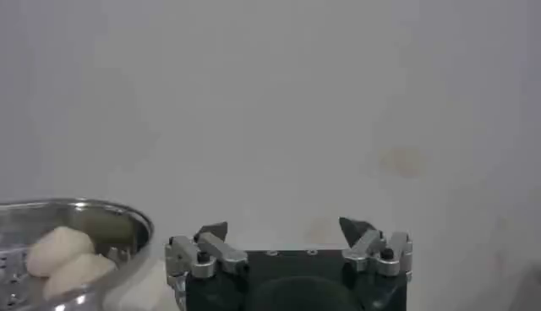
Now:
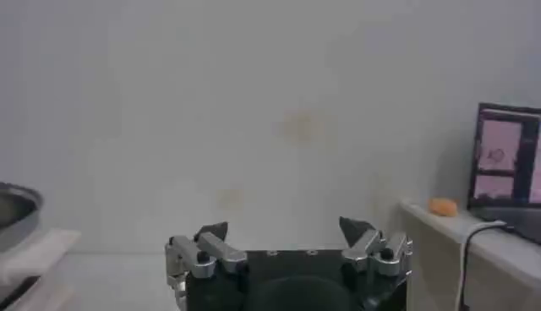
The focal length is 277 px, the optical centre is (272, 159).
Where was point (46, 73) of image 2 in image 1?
[164, 105]
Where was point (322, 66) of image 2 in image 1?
[434, 91]
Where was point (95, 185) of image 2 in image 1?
[194, 206]
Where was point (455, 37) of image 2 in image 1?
out of view
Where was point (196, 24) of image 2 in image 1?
[295, 54]
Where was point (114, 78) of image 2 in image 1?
[217, 108]
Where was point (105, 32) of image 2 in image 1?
[212, 67]
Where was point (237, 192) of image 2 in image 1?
[328, 226]
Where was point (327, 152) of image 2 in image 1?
[436, 190]
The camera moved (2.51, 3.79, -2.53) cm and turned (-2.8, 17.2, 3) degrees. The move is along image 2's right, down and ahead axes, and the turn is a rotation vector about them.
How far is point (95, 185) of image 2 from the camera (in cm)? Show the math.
In image 1: (194, 206)
Lens distortion: small
Corrected for the turn = (194, 206) rotated by (2.8, -17.2, -3) degrees = (97, 205)
Parallax in y = 205 - 185 = 20 px
Pixels from centre = 205 - 159 = 46 px
Depth = (focal length × move down - pixels from centre × move ahead) / parallax = (277 × 3.79 - 46 × (-2.53)) / 20 = (1049.83 - (-116.38)) / 20 = 1166.21 / 20 = 58.3 cm
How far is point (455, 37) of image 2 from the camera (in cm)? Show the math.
In image 1: out of view, so can't triangulate
Depth by eye ≈ 66.7 cm
